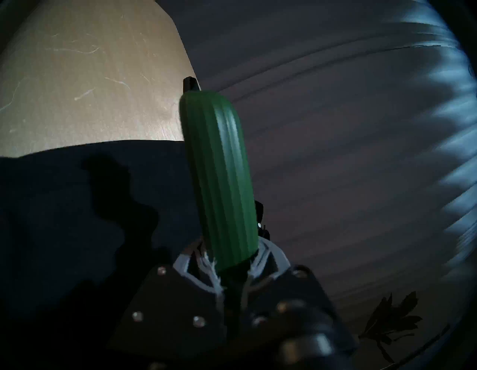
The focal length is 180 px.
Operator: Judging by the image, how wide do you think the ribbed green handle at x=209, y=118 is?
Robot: Close to 28 mm.
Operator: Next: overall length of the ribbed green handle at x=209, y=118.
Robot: around 85 mm
